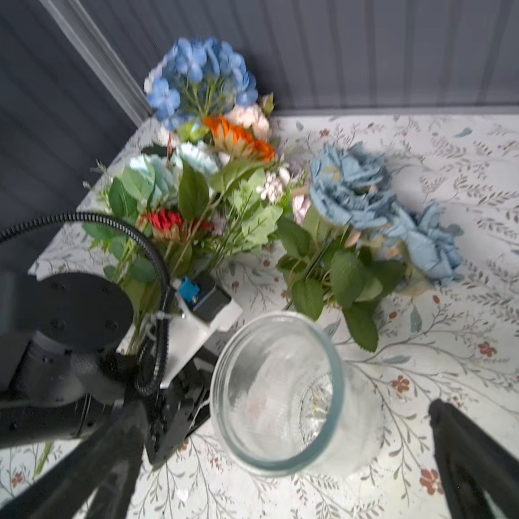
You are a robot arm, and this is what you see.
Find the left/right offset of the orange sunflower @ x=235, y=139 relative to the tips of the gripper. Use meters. left 0.073 m
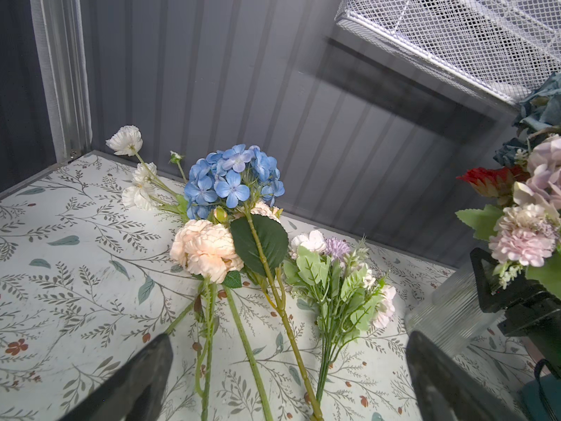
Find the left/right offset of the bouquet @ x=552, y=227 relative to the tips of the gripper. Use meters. right 0.232 m
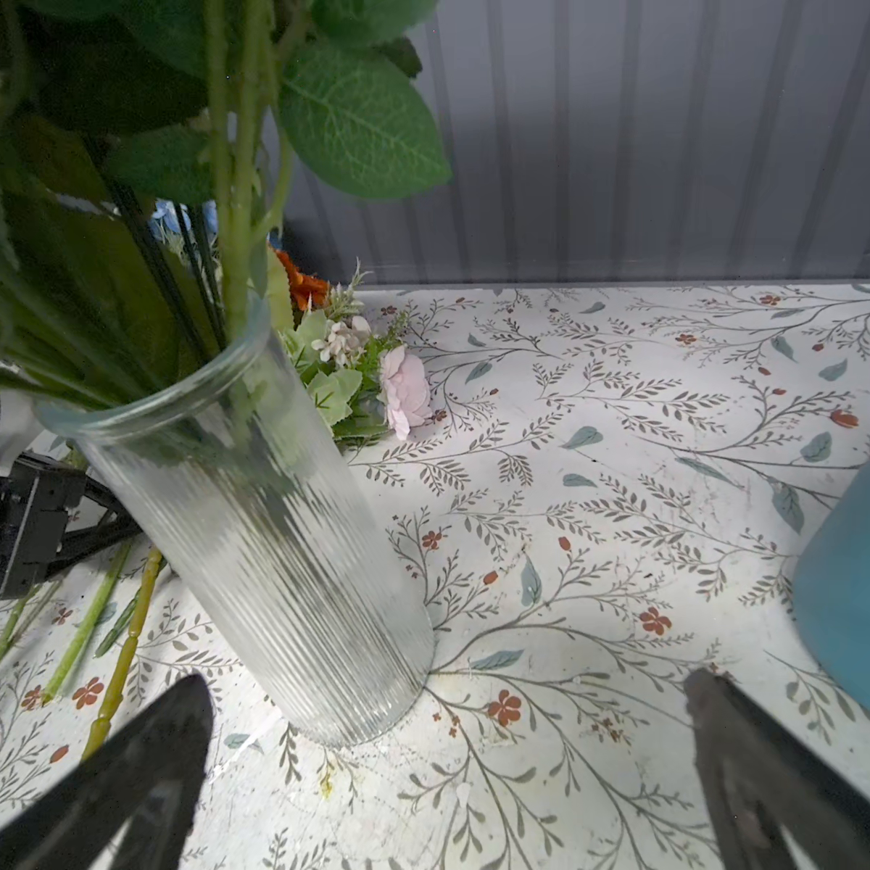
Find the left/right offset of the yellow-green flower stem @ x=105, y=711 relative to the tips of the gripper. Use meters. left 0.195 m
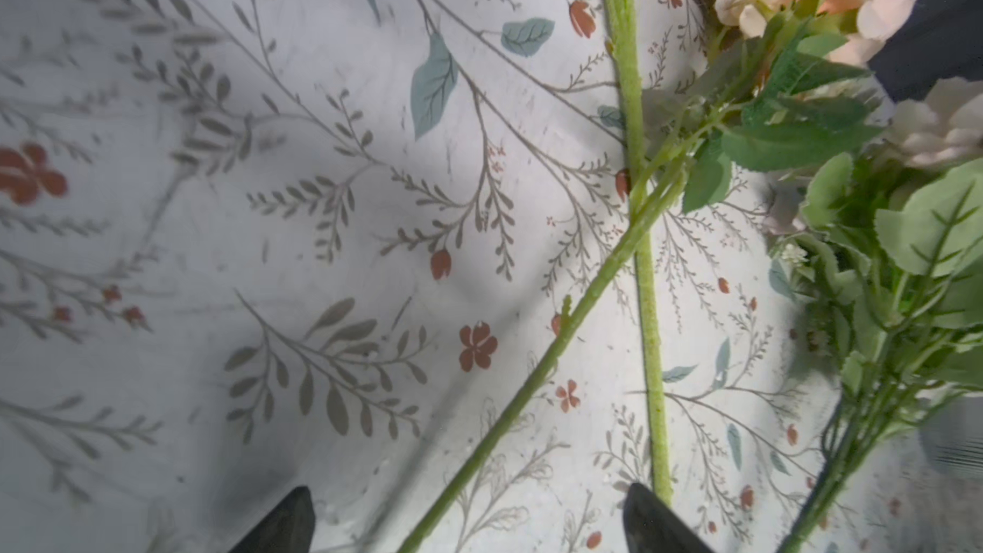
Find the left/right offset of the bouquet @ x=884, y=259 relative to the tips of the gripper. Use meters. right 0.202 m
